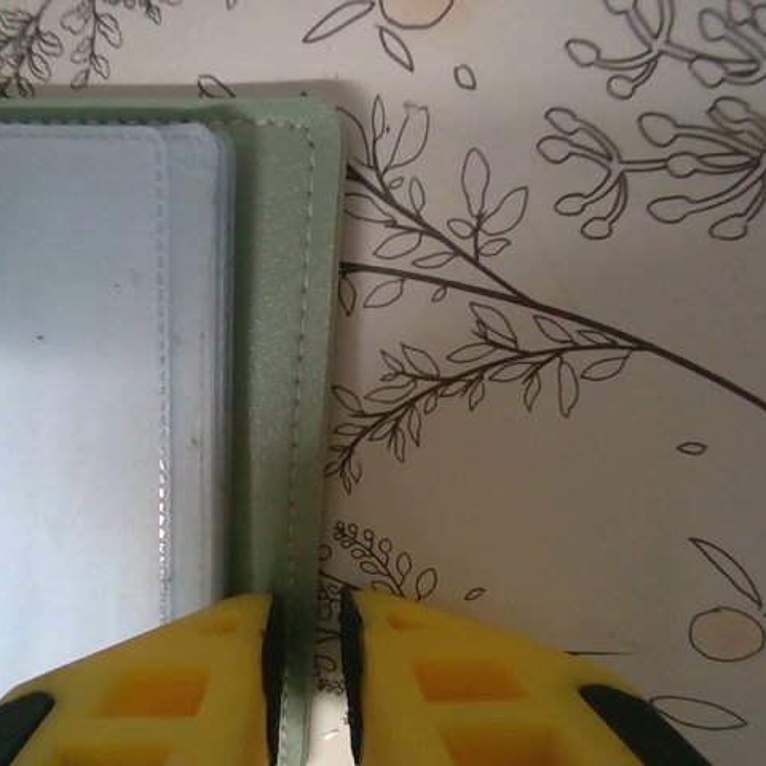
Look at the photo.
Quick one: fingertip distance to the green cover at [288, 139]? 2.7 in
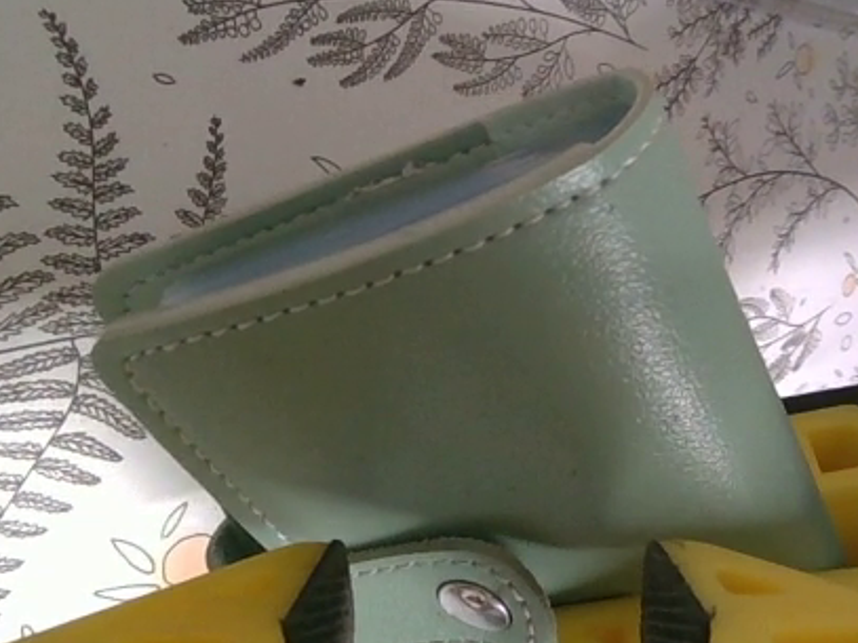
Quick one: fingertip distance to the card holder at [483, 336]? 1.2 in
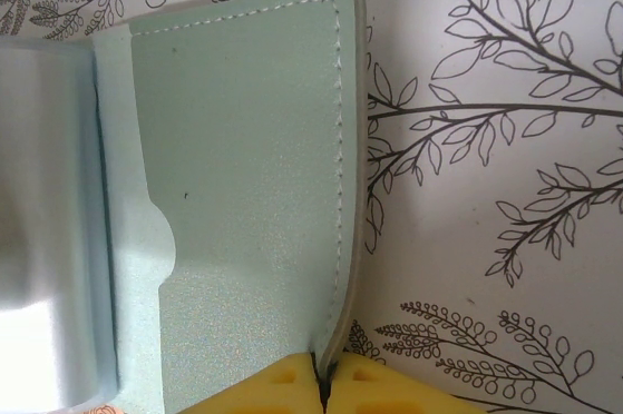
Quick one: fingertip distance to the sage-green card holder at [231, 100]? 2.4 in
